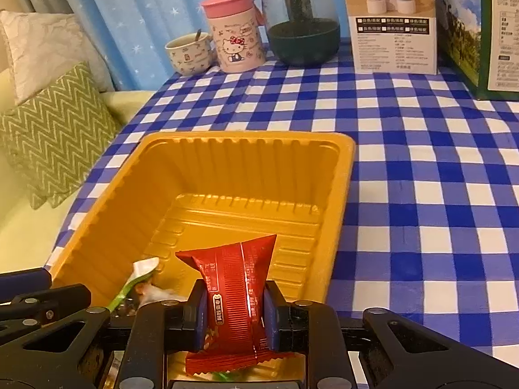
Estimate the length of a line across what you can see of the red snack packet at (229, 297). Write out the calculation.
Actual size ≈ 5.4 cm
Edge pixels: (223, 245), (239, 369)
Size in the image = sqrt((239 - 223)^2 + (369 - 245)^2) = 125 px
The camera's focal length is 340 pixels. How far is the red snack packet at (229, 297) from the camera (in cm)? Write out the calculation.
Depth = focal length * actual size / size in the image = 340 * 5.4 / 125 = 14.7 cm
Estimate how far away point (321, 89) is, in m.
0.460
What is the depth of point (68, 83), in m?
1.001
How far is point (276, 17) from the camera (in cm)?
49.9
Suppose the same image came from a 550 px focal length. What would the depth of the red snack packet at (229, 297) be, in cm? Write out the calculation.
Depth = focal length * actual size / size in the image = 550 * 5.4 / 125 = 23.8 cm
